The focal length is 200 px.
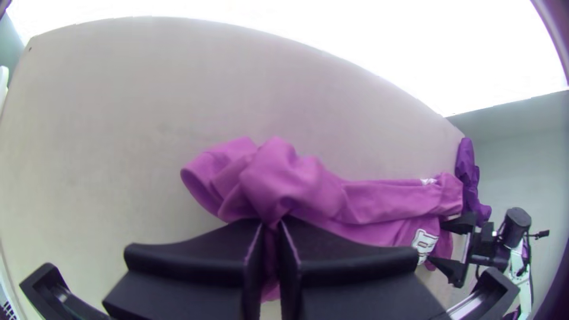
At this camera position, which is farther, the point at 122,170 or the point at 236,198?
the point at 122,170

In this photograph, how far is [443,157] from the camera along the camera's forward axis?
0.38m

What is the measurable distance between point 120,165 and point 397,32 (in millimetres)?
602

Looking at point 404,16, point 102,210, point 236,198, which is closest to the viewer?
point 236,198

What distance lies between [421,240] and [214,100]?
383 mm

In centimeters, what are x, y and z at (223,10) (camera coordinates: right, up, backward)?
(-5.9, 19.1, -19.8)

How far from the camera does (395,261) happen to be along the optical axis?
0.04 meters

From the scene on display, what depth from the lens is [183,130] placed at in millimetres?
173

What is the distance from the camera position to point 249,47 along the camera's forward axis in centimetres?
20.5

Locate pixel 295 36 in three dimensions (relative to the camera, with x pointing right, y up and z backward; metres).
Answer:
(0.034, 0.170, -0.233)

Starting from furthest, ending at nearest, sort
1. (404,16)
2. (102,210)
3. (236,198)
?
(404,16)
(102,210)
(236,198)

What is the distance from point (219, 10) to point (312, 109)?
17.2 centimetres

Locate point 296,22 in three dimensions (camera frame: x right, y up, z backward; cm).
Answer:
(3.8, 20.0, -23.9)

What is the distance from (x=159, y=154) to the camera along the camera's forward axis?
0.16 m

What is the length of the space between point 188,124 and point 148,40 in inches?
4.43

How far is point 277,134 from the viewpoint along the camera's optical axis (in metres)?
0.21

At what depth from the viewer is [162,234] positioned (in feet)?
0.52

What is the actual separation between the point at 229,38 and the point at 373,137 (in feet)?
0.75

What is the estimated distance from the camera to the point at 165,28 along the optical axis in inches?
6.66

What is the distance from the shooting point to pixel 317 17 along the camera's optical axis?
0.851ft

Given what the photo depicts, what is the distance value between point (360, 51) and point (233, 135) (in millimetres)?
265

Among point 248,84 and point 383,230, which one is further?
point 383,230

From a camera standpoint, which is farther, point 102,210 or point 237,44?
point 237,44
